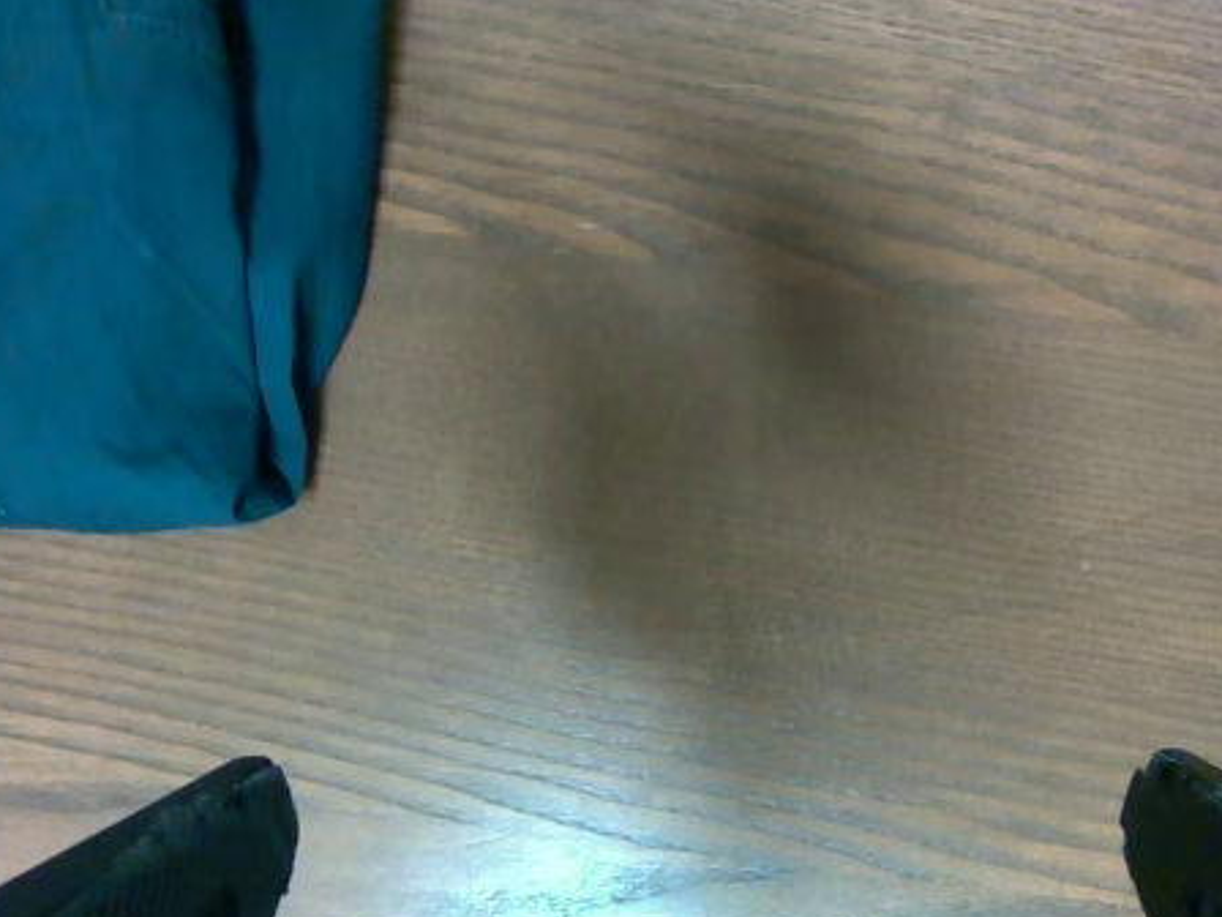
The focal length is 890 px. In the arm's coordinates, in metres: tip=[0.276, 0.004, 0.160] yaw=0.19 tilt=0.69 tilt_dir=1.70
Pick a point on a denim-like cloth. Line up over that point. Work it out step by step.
Denim-like cloth: pixel (110, 146)
Where the gripper would land: (677, 732)
Offset right in the picture ≈ -0.157 m
Offset up in the picture ≈ 0.152 m
Picture right, in the arm's axes = (cos(yaw), sin(yaw)) = (cos(0.19), sin(0.19)) = (0.982, 0.189)
Picture up, in the arm's axes = (-sin(yaw), cos(yaw)) = (-0.189, 0.982)
Move = offset right × picture right + offset up × picture up = -0.157 × (0.982, 0.189) + 0.152 × (-0.189, 0.982) = (-0.183, 0.120) m
New position = tip + move = (0.276, 0.004) + (-0.183, 0.120) = (0.093, 0.124) m
Length of the move = √((-0.183)² + 0.120²) = 0.219 m
Lined up to begin with (within 0.02 m)? 0.219 ≥ 0.02, so no
